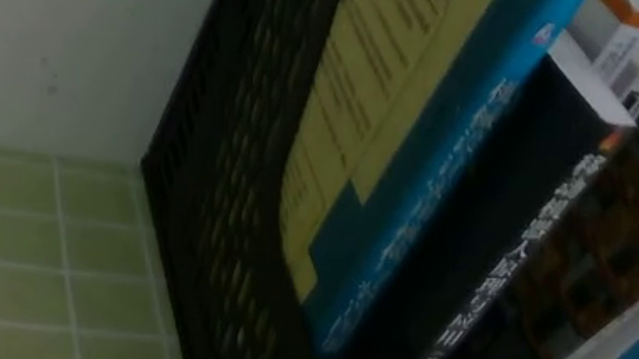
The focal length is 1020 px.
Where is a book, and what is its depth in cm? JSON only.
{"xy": [565, 123], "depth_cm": 33.1}
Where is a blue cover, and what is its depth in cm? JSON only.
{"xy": [535, 5], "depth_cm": 32.1}
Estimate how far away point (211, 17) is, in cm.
57.2
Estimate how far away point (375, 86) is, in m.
0.40
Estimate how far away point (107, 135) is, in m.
0.63
